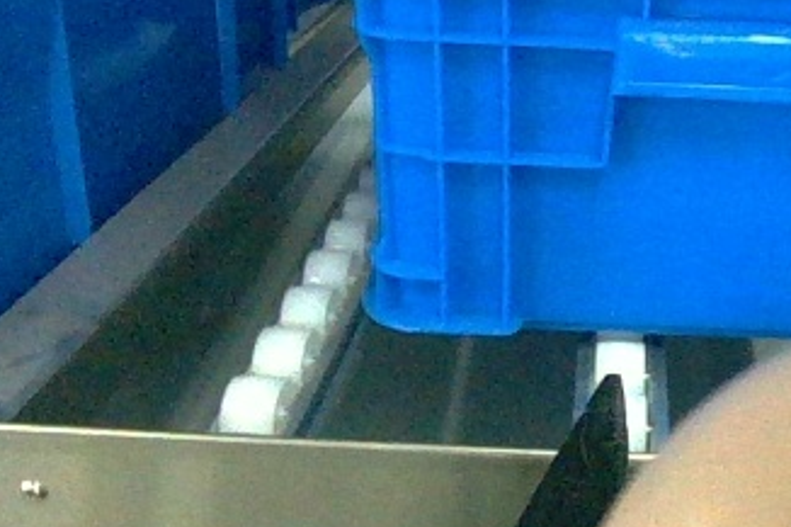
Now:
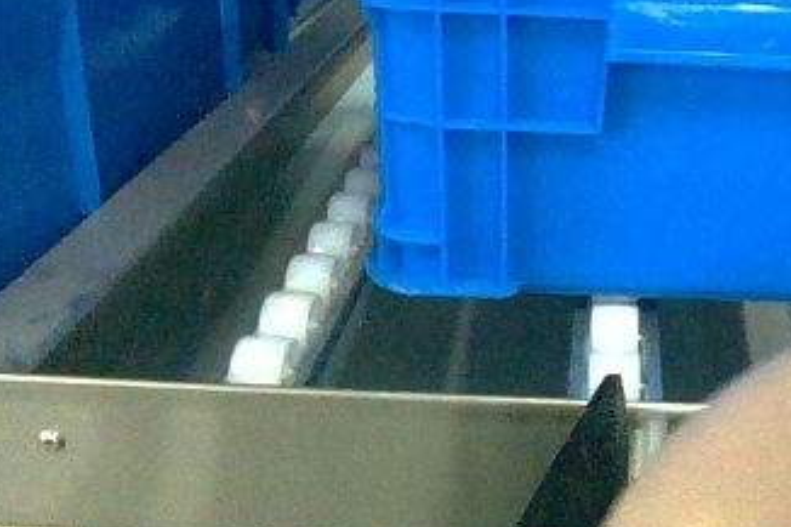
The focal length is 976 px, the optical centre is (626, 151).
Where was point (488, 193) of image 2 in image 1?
[490, 227]
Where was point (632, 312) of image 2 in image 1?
[638, 348]
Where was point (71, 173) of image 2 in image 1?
[59, 202]
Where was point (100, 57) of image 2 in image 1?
[91, 82]
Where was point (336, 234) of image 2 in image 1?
[333, 263]
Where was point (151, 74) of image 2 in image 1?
[145, 97]
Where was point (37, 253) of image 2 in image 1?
[24, 287]
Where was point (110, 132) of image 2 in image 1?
[101, 159]
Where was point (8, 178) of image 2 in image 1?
out of view
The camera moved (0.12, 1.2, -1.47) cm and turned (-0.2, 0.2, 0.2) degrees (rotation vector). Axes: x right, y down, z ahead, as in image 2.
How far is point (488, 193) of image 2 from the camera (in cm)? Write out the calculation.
Same point in image 1: (490, 227)
Lens distortion: small
Corrected for the turn = (490, 227) rotated by (0.2, -0.2, -0.2) degrees = (487, 224)
Disparity in y = 224 - 193 = 31 px
Pixels from centre = 224 - 151 = 73 px
Depth = (focal length × move down - pixels from centre × move ahead) / disparity = (976 × 1.2 - 73 × (-1.47)) / 31 = (1171.2 - (-107.31)) / 31 = 1278.51 / 31 = 41.2 cm
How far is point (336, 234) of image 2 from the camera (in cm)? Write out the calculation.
Same point in image 1: (333, 263)
Lens distortion: small
Corrected for the turn = (333, 263) rotated by (0.2, -0.2, -0.2) degrees = (330, 261)
Disparity in y = 261 - 234 = 27 px
Pixels from centre = 261 - 151 = 110 px
Depth = (focal length × move down - pixels from centre × move ahead) / disparity = (976 × 1.2 - 110 × (-1.47)) / 27 = (1171.2 - (-161.7)) / 27 = 1332.9 / 27 = 49.4 cm
